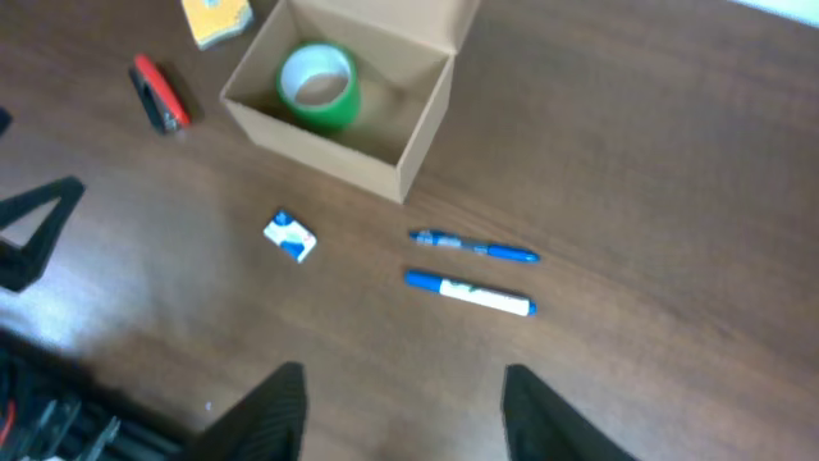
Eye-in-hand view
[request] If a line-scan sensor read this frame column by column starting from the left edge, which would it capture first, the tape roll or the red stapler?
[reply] the red stapler
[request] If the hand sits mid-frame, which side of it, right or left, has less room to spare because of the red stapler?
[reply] left
